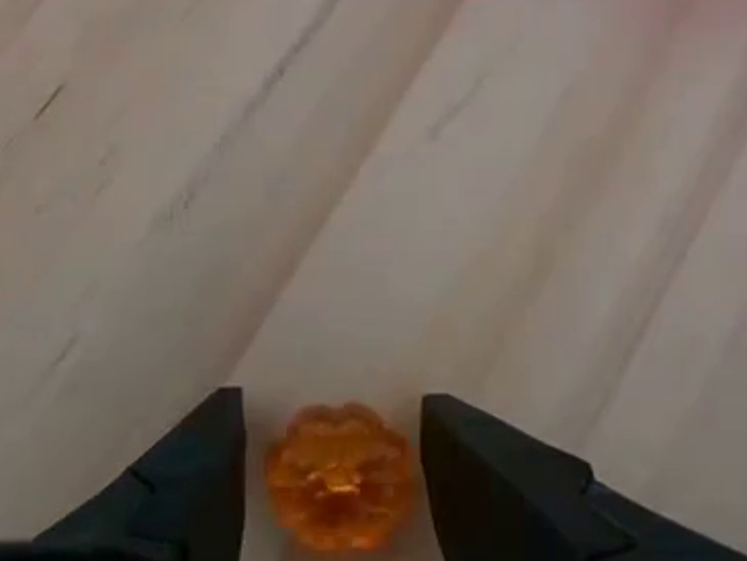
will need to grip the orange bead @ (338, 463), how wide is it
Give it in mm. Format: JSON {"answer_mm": 21}
